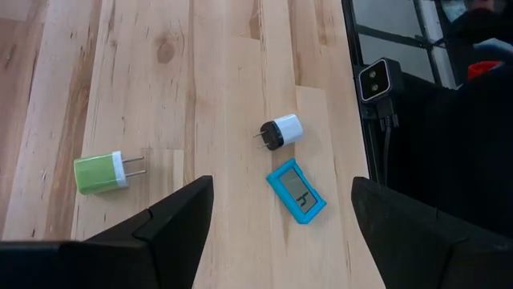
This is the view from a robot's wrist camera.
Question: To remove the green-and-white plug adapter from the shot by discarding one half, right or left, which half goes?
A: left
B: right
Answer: A: left

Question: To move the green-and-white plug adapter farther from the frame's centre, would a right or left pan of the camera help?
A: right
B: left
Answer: A: right

